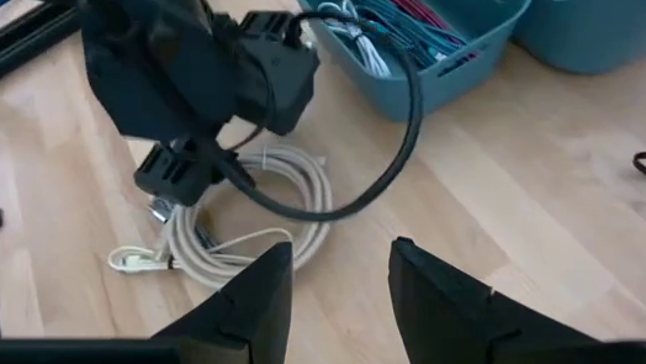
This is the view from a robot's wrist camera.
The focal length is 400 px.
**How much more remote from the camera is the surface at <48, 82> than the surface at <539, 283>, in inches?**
Close to 8.4 in.

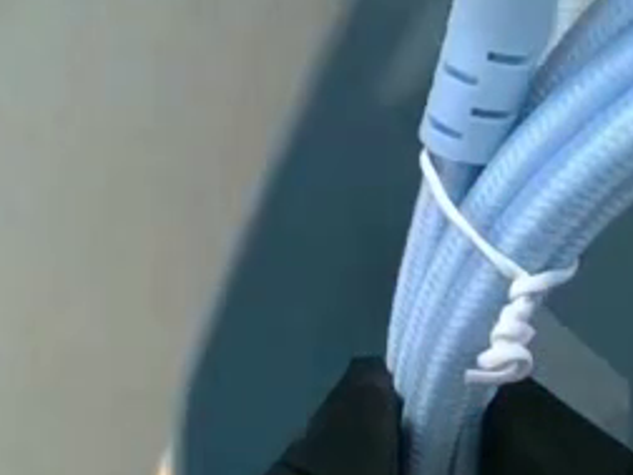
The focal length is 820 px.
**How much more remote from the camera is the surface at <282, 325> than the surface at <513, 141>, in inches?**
Close to 3.1 in.

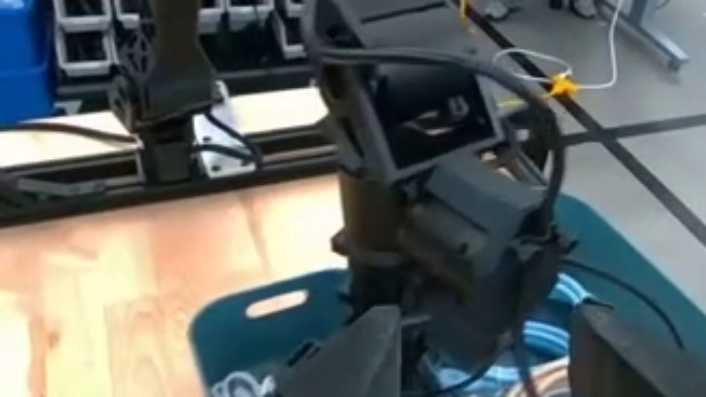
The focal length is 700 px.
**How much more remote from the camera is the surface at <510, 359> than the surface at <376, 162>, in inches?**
Close to 7.1 in.

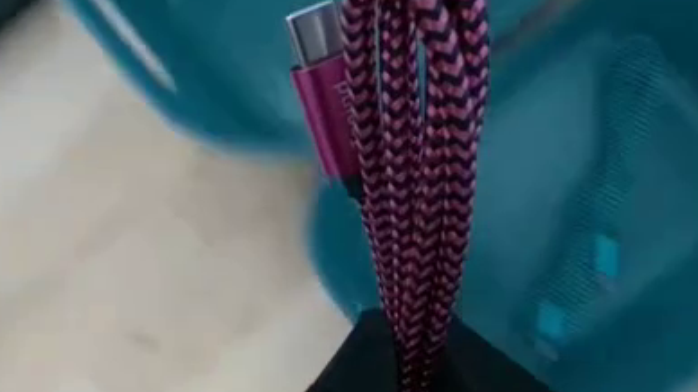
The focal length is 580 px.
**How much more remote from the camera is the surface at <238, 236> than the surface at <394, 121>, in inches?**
Close to 8.4 in.

